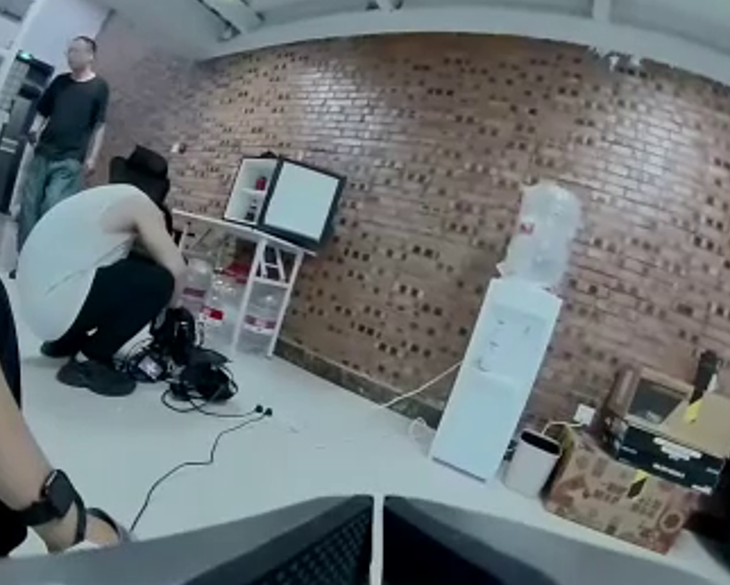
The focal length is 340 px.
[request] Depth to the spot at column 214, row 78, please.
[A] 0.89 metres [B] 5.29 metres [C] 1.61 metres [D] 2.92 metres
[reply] [D] 2.92 metres
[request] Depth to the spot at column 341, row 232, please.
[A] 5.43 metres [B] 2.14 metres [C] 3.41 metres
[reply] [B] 2.14 metres
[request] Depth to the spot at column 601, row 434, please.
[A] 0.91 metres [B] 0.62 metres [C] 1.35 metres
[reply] [C] 1.35 metres
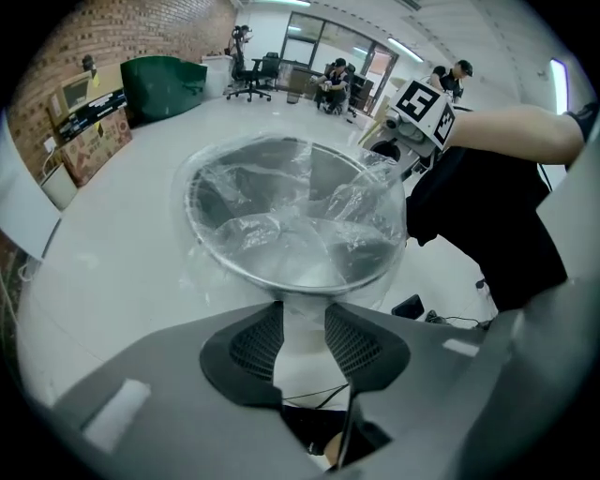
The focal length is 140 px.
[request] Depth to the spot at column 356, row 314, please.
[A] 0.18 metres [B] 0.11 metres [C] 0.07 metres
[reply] [C] 0.07 metres
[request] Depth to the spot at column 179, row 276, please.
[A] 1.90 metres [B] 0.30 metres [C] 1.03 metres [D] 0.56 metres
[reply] [B] 0.30 metres
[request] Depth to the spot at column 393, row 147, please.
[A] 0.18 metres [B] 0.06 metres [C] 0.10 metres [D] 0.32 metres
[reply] [A] 0.18 metres
